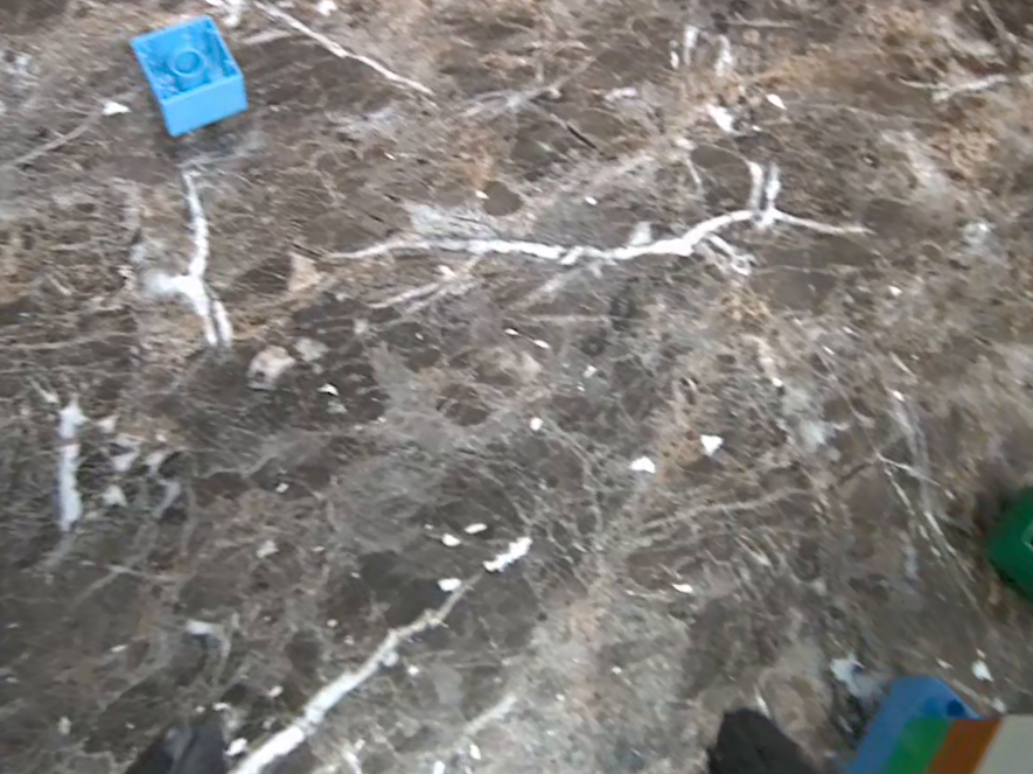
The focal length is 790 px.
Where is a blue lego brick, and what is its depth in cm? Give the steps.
Position in the image: (189, 67)
Opposite edges: (173, 27), (212, 122)
Apparent size = √((212 − 173)² + (122 − 27)²) = 103 px
Real size ≈ 3.9 cm
Distance from the camera = focal length × real size ÷ apparent size = 790 × 3.9 ÷ 103 = 29.9 cm
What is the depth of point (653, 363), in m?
0.300
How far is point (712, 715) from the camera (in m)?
0.251
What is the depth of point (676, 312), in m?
0.310
